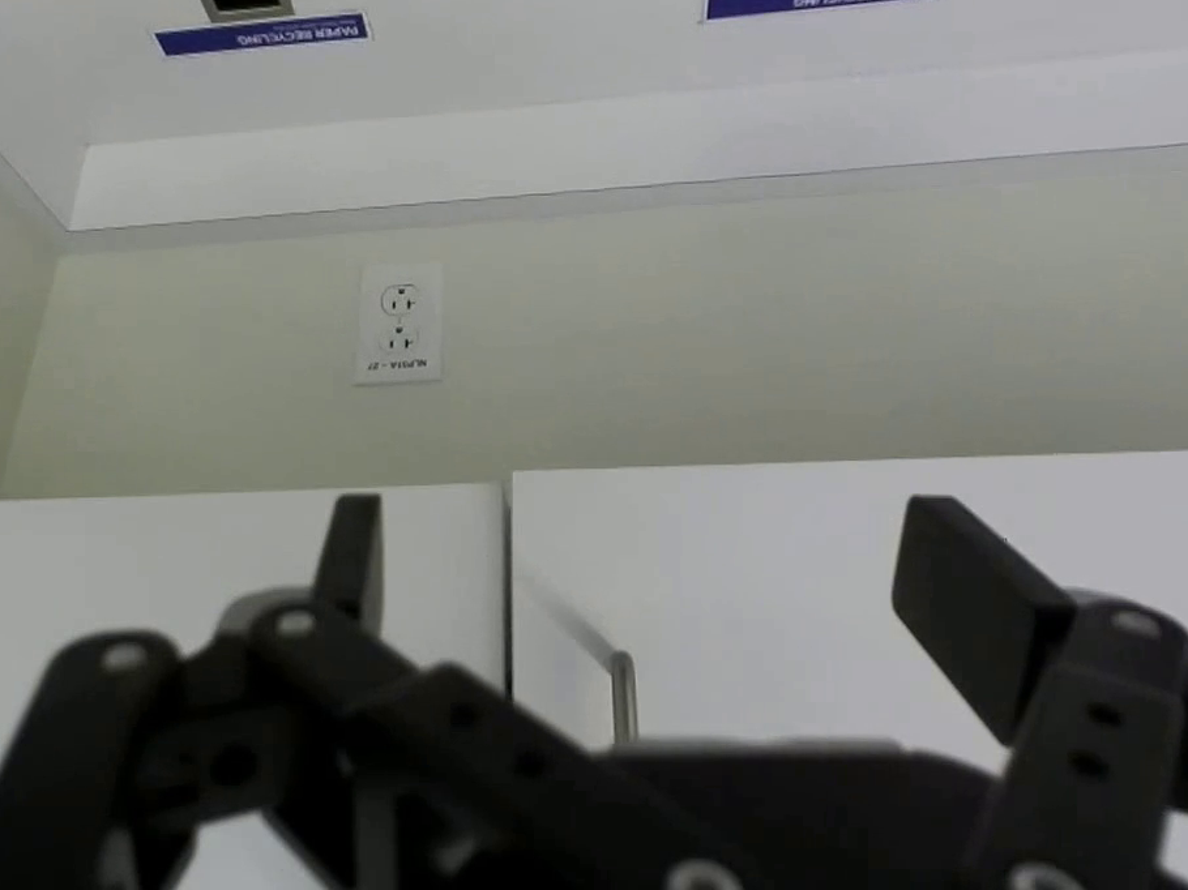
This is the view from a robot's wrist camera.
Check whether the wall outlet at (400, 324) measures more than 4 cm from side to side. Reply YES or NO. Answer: YES.
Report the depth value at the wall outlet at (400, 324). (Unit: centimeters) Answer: 82.1 cm.
